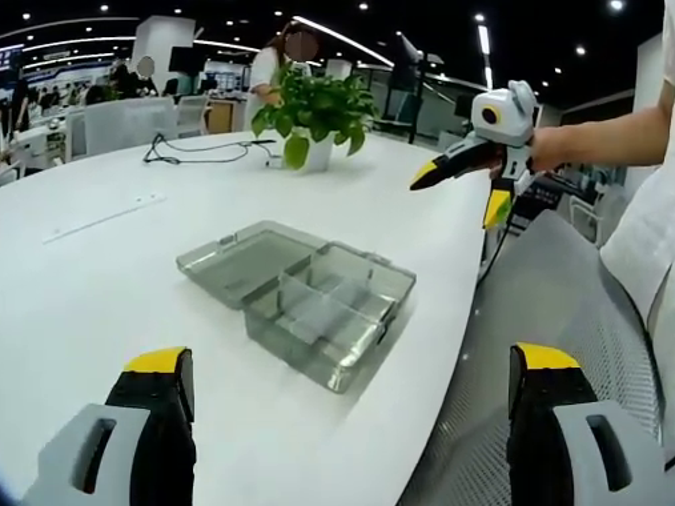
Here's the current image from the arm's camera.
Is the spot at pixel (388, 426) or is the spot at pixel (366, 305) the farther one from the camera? the spot at pixel (366, 305)
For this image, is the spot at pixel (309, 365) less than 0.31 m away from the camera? yes
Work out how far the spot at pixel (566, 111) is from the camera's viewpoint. 3.616 m
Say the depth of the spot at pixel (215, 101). 4.076 m
